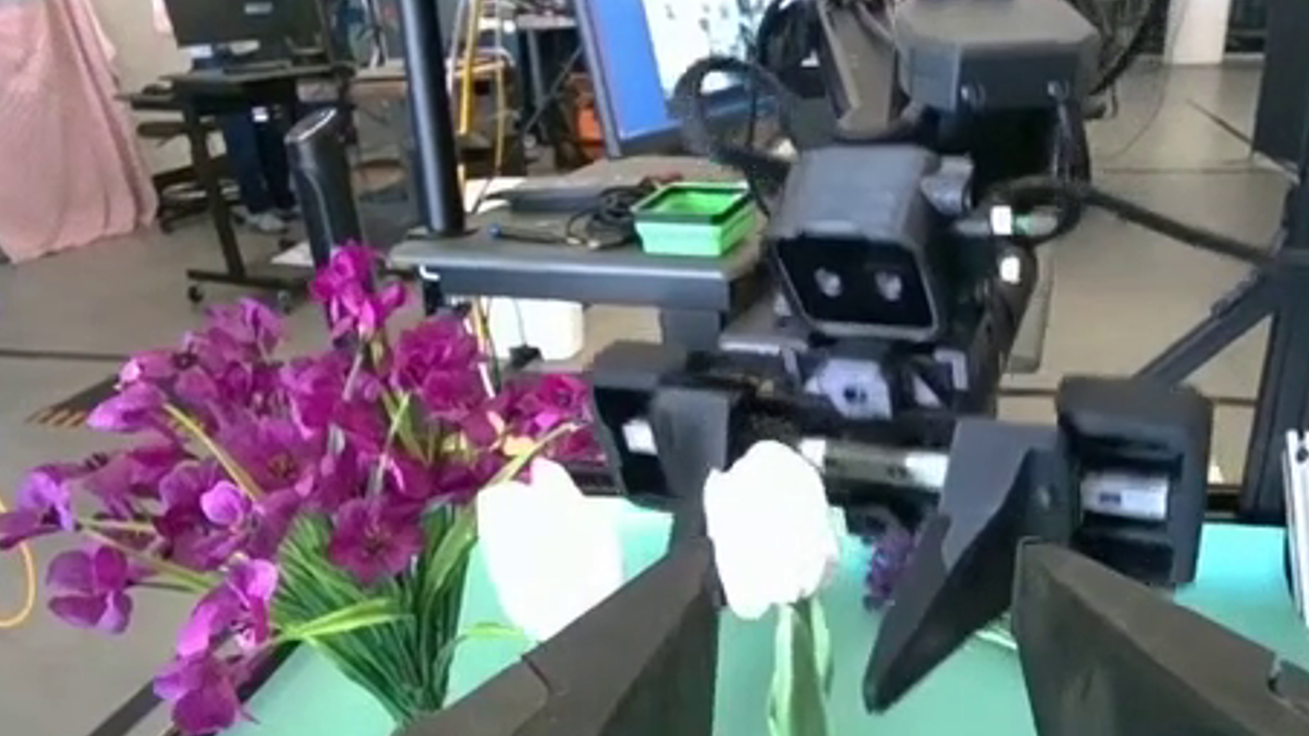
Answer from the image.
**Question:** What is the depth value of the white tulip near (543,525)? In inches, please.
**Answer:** around 9 in

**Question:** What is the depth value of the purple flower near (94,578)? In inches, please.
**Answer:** around 12 in

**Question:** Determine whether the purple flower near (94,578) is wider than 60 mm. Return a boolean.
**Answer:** false

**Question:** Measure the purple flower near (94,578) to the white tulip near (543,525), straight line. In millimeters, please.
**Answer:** around 186 mm

